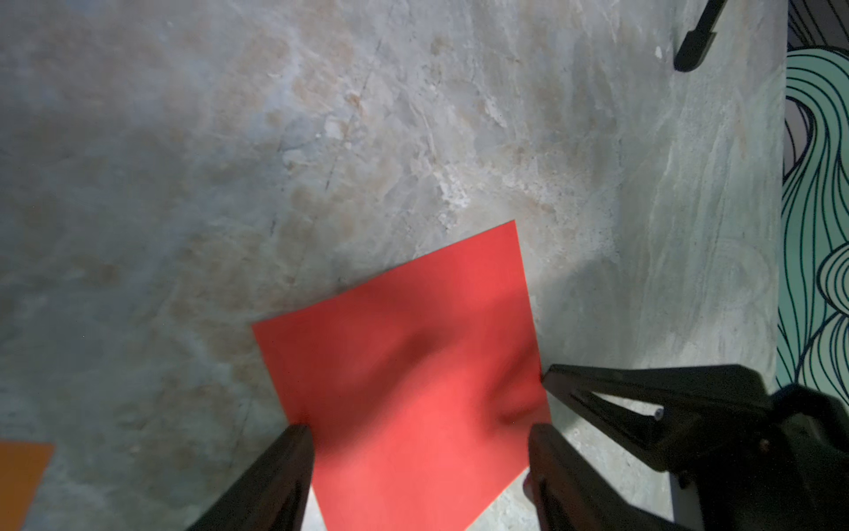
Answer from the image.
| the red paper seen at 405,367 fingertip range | 3 centimetres |
